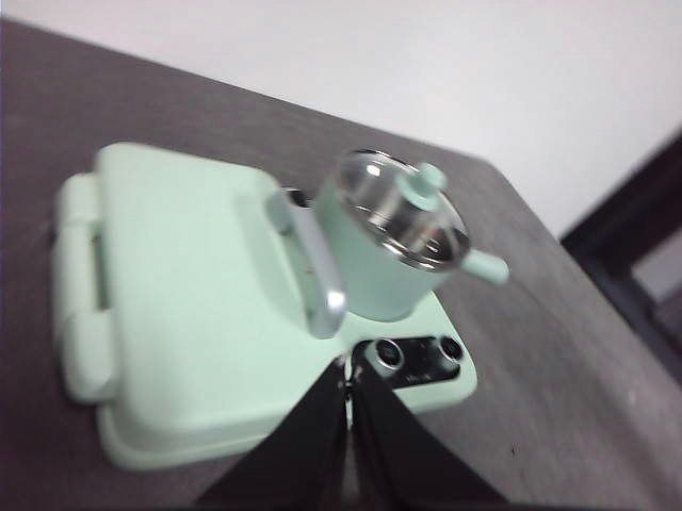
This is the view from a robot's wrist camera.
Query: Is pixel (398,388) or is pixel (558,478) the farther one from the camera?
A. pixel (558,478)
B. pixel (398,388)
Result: A
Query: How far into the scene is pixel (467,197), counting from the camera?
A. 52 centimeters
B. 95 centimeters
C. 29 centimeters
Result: B
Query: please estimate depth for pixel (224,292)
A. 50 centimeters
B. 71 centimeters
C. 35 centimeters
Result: C
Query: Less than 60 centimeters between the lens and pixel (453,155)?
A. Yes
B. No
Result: B
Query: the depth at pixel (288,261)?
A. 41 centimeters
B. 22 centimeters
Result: A
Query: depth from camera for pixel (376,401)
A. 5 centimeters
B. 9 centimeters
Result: B
